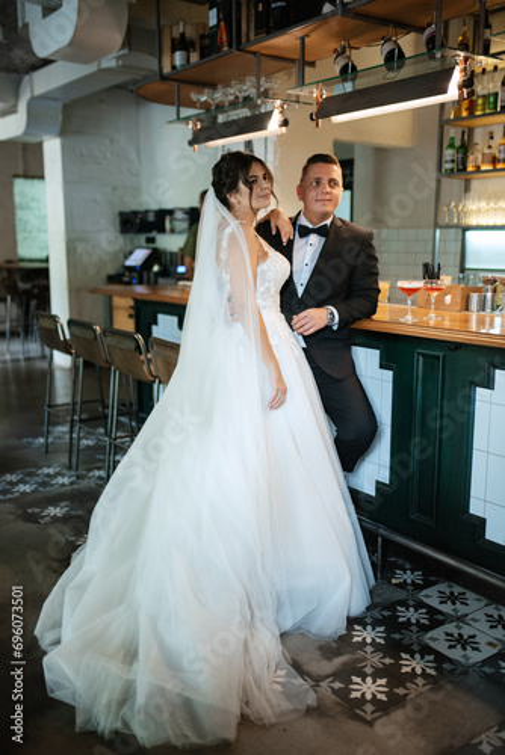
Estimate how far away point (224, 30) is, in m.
4.234
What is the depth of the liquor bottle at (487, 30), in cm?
339.4
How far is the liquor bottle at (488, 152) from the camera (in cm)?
556.2
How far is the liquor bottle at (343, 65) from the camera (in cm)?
370.1
